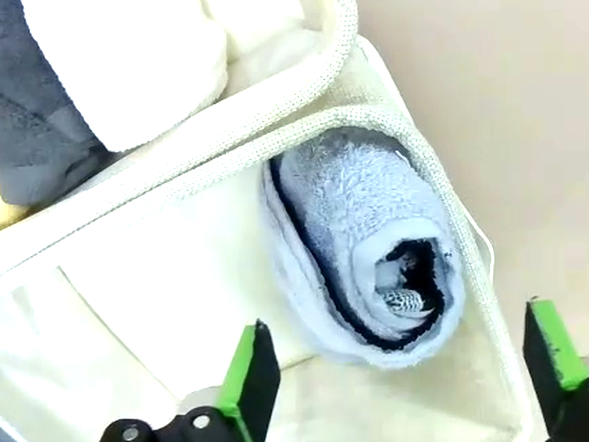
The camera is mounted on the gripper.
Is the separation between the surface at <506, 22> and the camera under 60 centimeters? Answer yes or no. yes
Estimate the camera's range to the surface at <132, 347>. 38.1 centimeters
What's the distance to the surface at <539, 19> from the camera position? 25.6 centimeters
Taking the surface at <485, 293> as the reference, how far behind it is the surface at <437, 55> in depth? 8.5 centimeters
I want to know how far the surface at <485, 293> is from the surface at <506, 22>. 17.3 centimeters
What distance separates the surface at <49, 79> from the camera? 21.2 centimeters
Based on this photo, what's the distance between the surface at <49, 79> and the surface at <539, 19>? 27.9 centimeters
